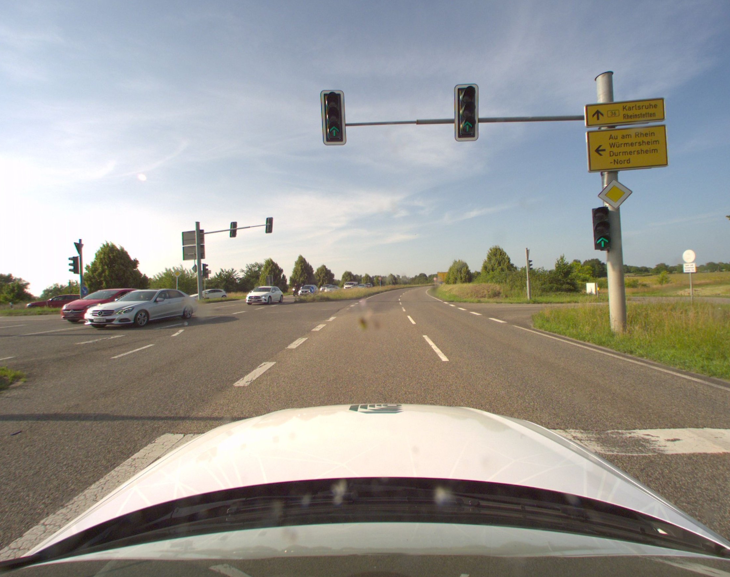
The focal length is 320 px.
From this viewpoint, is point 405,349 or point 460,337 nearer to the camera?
point 405,349

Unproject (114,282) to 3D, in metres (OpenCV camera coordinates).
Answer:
(-29.40, -0.68, 38.30)

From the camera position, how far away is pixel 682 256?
14.8 m

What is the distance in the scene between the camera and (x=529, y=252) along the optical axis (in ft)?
78.5

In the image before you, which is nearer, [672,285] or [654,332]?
[654,332]

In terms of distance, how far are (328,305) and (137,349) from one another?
15.6 m

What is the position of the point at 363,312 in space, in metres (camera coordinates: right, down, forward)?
(-0.03, 1.28, 17.23)

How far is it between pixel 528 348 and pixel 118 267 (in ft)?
151

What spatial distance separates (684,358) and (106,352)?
12.0 m

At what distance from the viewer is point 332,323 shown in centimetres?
1274

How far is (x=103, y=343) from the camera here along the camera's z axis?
896 centimetres

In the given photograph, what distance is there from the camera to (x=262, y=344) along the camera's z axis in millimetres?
8394

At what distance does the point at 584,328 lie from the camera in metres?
9.24

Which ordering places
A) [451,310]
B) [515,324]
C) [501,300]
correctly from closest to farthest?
[515,324] < [451,310] < [501,300]

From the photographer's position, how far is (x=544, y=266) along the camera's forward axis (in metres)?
30.9

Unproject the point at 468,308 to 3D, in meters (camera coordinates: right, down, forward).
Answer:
(6.43, 1.22, 19.64)

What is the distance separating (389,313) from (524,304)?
10919 millimetres

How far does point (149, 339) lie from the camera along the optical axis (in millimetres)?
9418

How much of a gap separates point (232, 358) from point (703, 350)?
9273mm

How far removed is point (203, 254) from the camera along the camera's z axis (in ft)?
97.3

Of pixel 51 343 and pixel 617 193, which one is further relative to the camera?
pixel 51 343

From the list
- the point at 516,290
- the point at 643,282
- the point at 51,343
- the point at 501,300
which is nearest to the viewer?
the point at 51,343

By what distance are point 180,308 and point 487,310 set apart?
15.7m
